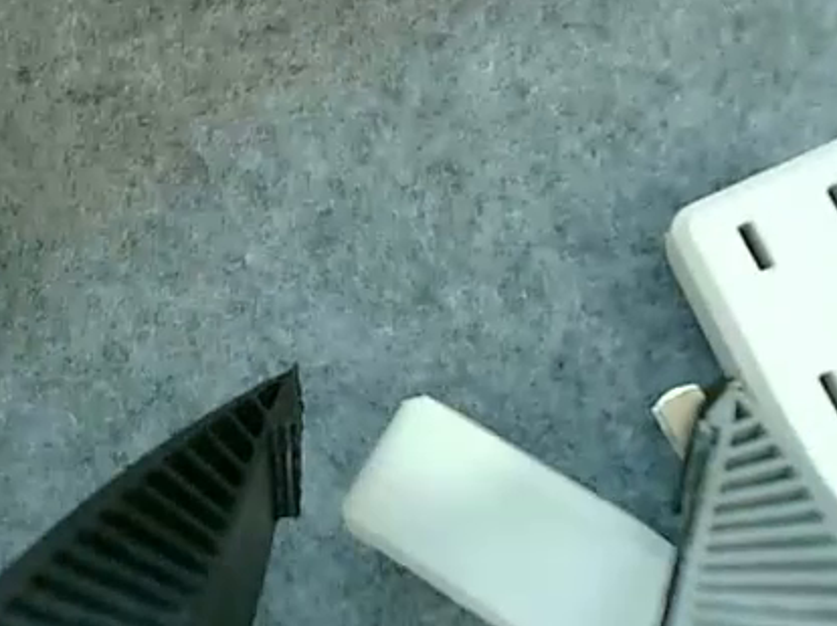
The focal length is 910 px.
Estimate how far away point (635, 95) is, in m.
0.15
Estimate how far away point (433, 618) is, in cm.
14.0
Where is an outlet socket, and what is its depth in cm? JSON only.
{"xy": [825, 307], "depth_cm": 11.6}
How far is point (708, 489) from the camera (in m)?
0.10
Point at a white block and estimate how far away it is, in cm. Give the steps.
Position in the image: (510, 534)
Endpoints: (479, 616), (563, 476)
Size in the image = √((563 − 479)² + (616 − 476)²) = 163 px
Physical size ≈ 2.0 cm
Depth = focal length × physical size ÷ size in the image = 910 × 2.0 ÷ 163 = 11.2 cm
